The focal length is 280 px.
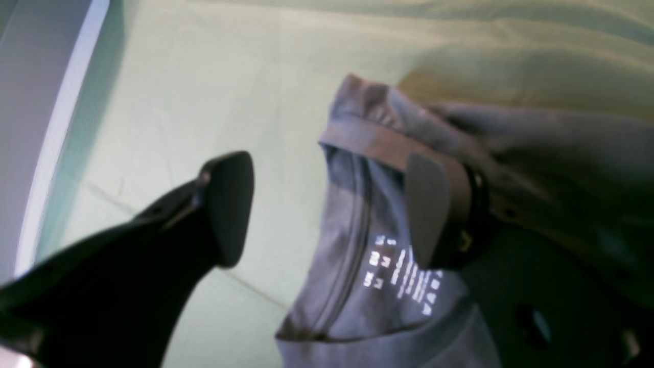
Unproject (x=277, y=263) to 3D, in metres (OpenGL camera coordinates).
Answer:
(-0.046, -0.064, -0.230)

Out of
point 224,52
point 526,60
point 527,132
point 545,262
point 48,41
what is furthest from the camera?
point 48,41

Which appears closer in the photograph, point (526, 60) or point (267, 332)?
point (526, 60)

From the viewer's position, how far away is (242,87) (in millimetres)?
264

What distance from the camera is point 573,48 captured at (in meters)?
0.172

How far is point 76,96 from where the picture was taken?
1.266 ft

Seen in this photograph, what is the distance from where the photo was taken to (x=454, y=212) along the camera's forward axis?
0.075 metres

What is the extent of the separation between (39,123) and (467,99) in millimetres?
538

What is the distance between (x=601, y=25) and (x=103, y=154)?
1.601 feet

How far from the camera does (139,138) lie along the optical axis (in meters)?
0.318

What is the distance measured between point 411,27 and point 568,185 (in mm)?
153

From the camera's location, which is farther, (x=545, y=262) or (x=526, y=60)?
(x=526, y=60)

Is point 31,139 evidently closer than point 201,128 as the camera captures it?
No

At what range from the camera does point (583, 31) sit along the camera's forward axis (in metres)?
0.171

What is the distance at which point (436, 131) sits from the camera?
15.9 centimetres

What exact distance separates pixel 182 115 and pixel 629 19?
363 millimetres

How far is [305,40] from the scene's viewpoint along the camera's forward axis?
0.244m

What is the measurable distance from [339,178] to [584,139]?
0.470 feet

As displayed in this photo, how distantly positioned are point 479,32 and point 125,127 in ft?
1.245

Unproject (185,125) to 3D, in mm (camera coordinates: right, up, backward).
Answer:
(-153, 64, -289)

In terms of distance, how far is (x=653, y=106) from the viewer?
0.510ft

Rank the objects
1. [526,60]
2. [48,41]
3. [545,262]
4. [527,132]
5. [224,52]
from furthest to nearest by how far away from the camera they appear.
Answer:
[48,41]
[224,52]
[526,60]
[527,132]
[545,262]

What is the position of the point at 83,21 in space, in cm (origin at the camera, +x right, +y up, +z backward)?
(-35.1, 23.3, -38.2)
